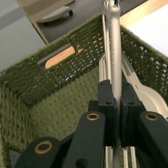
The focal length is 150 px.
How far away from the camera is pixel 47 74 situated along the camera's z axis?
353 millimetres

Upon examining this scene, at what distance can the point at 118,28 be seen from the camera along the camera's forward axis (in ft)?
0.281

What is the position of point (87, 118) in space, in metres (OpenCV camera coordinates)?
(0.002, 0.016, 0.072)

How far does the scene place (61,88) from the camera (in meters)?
0.387

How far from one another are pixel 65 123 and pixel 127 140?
0.858 ft

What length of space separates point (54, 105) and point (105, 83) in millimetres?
275

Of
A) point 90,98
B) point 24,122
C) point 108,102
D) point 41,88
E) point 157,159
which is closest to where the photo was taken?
point 157,159

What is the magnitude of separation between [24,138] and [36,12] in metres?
1.271

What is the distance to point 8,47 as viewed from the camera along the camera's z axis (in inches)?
52.63

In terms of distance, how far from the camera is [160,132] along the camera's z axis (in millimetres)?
59

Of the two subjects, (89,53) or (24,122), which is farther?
(89,53)

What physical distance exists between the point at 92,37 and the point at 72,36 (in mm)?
48

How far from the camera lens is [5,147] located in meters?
0.210

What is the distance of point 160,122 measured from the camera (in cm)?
6.5

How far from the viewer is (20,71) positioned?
324 mm

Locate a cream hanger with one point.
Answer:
[115,42]

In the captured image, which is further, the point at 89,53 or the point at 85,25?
the point at 89,53

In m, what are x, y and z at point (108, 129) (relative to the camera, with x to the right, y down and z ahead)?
(0.013, 0.024, 0.081)
